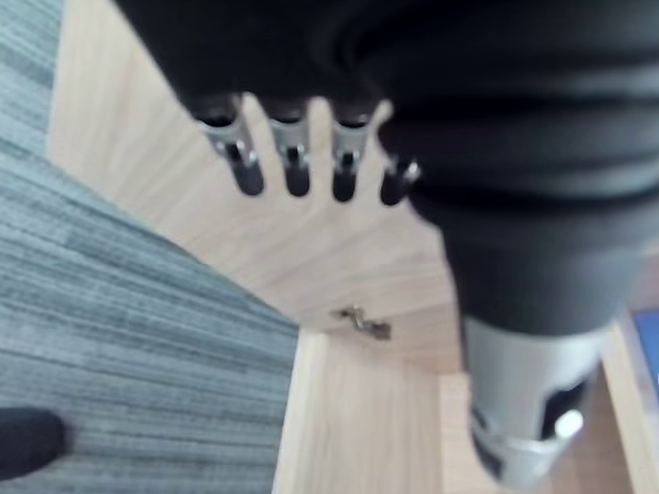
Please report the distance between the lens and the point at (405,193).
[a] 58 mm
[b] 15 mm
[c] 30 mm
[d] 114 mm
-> d
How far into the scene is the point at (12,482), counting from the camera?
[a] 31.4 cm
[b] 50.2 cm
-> a
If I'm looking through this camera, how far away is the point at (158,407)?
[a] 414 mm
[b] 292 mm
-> a
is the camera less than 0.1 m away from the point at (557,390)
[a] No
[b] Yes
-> b
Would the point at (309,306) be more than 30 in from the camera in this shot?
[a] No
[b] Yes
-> a
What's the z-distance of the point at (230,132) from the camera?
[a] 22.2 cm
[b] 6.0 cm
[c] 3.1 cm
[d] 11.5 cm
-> d
